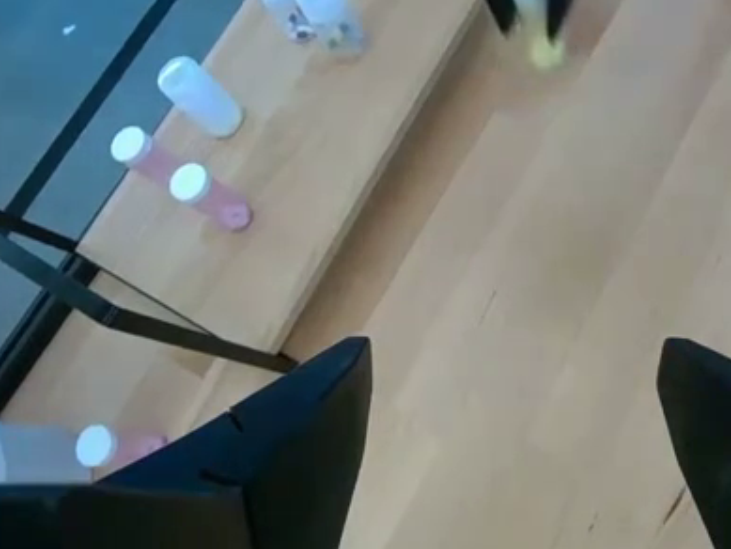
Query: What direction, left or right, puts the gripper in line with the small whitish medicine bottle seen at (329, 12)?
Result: left
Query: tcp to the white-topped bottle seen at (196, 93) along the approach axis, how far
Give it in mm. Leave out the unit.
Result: 355
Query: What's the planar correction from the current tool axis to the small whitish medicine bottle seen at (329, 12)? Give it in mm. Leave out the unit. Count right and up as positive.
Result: [-103, 80]
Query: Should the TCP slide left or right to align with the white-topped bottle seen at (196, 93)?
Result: left
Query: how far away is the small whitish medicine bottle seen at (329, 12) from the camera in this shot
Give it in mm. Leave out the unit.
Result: 430
